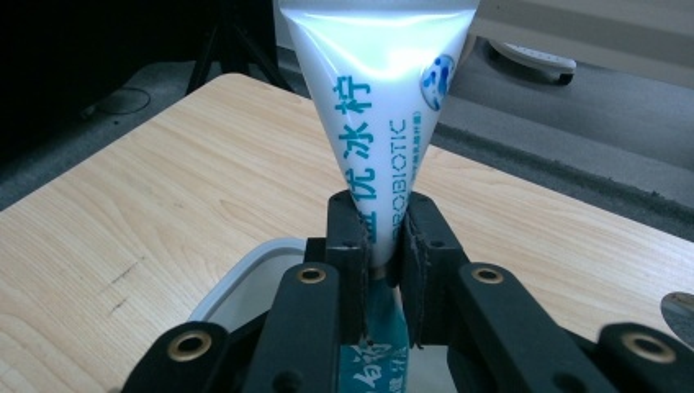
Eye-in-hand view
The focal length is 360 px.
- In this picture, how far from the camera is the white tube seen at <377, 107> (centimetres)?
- 7 centimetres
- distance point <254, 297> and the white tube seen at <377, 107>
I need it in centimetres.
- 14 centimetres
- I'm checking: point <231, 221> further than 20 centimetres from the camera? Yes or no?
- Yes
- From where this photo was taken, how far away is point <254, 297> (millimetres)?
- 185 millimetres
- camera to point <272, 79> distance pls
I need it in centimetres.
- 135 centimetres
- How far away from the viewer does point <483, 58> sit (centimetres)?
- 174 centimetres
